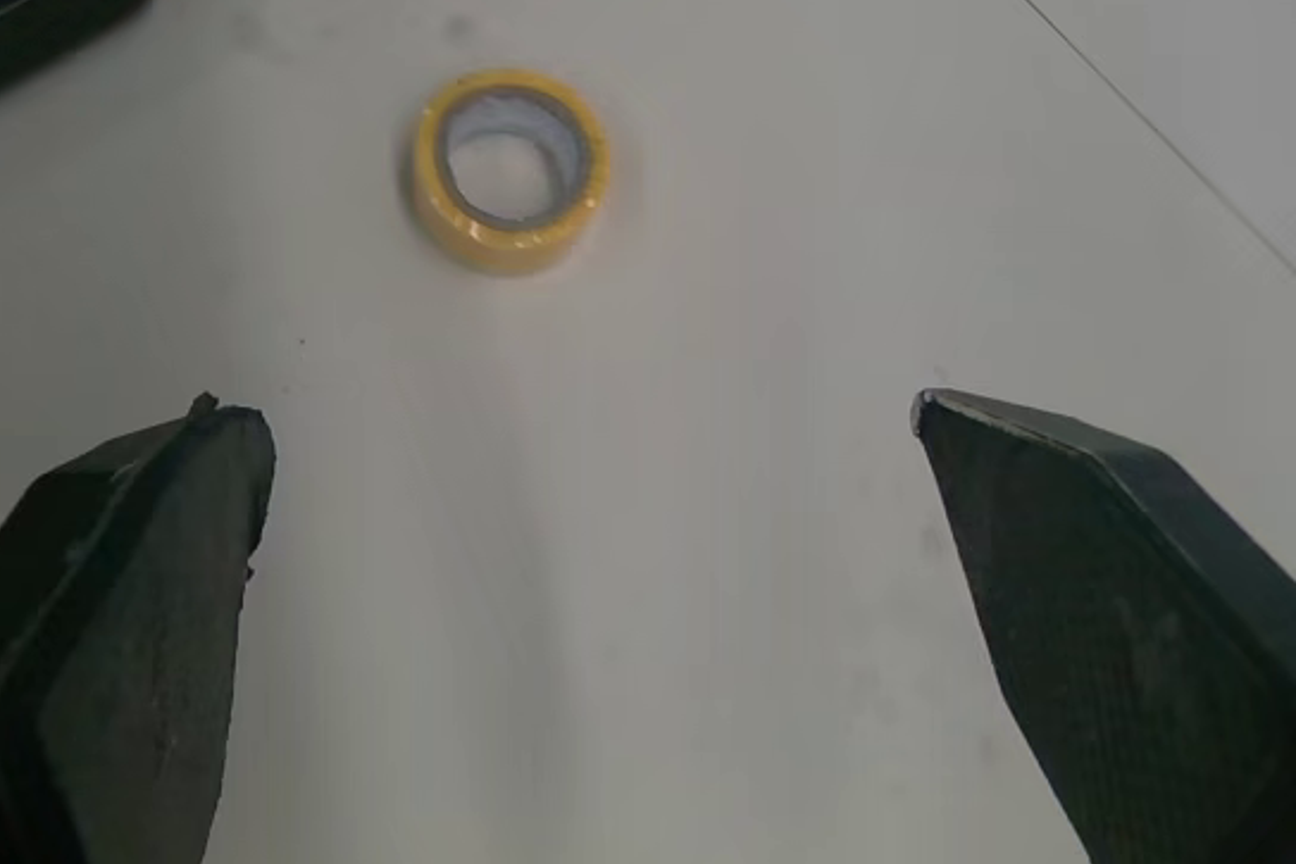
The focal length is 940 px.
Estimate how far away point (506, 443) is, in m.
0.201
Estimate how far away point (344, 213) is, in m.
0.210
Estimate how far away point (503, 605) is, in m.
0.190
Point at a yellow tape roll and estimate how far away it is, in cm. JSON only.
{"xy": [525, 105], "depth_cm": 22.0}
